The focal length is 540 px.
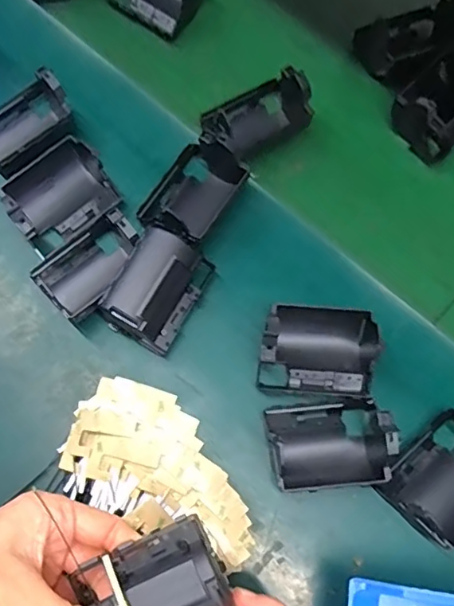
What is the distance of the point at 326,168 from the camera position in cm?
42.3

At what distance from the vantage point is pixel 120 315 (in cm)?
32.6

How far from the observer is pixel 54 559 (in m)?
0.26

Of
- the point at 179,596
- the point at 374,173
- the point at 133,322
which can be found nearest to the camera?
the point at 179,596

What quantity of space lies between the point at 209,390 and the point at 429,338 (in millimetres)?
150

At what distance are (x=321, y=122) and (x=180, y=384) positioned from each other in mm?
226

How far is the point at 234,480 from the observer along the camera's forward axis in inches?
13.07

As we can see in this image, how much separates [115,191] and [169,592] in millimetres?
264

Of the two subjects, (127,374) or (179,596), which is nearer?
(179,596)

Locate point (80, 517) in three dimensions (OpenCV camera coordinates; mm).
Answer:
(-74, 108, 258)

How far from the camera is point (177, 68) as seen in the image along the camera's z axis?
0.44m

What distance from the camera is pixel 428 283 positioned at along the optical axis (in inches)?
15.87

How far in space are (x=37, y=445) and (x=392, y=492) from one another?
0.22 meters

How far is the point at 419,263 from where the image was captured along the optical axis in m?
0.41

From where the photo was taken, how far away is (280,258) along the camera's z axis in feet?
1.25

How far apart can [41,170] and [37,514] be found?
23.5 cm

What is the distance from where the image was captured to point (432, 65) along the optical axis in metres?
0.44

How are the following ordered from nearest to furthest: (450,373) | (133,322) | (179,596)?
1. (179,596)
2. (133,322)
3. (450,373)

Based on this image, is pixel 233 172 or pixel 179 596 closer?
pixel 179 596

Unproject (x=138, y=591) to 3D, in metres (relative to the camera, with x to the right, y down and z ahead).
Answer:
(-0.041, 0.135, 0.237)

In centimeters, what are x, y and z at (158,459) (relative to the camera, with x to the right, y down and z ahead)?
(-4.1, 9.5, 31.7)

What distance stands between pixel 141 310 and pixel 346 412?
0.476 ft

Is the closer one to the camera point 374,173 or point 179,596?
point 179,596
